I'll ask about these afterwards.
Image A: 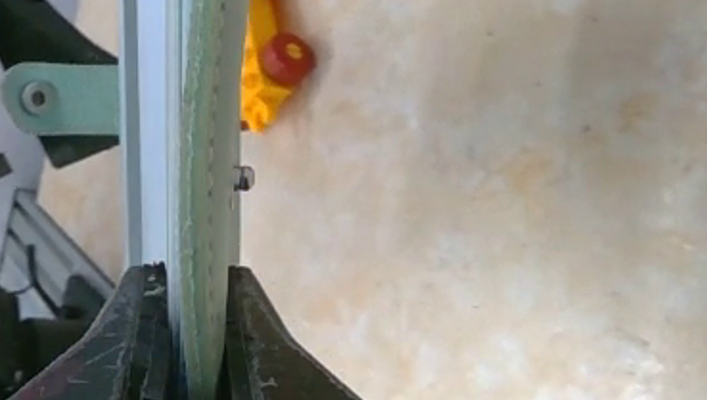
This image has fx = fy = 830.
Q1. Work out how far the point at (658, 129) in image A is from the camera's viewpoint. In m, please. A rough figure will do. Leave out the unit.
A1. 0.29

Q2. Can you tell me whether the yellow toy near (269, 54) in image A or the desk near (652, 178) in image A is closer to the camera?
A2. desk

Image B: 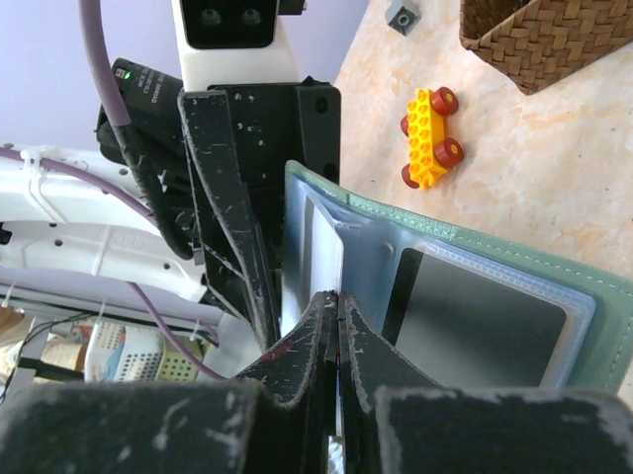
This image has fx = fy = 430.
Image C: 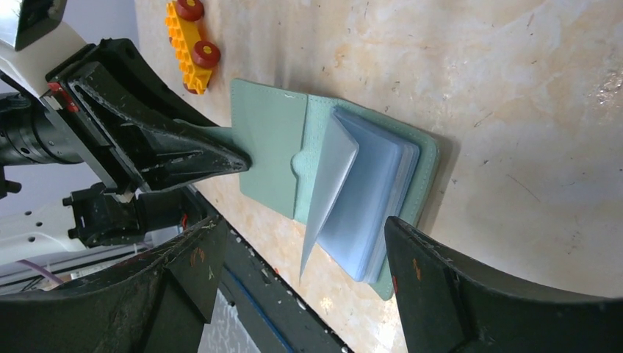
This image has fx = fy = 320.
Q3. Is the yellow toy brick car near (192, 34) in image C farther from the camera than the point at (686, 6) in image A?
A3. Yes

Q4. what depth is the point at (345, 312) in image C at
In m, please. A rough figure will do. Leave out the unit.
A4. 0.24

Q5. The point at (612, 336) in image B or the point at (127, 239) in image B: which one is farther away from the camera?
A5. point at (127, 239) in image B

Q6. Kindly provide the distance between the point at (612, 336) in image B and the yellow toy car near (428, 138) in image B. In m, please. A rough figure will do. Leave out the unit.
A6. 0.34

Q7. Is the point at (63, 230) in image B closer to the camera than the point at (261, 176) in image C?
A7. No

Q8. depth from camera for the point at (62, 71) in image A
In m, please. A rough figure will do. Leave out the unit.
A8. 0.28

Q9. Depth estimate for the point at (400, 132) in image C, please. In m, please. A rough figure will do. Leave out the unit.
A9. 0.17

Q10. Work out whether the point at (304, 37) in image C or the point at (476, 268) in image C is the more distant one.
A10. point at (304, 37) in image C

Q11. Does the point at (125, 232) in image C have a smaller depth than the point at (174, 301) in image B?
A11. Yes

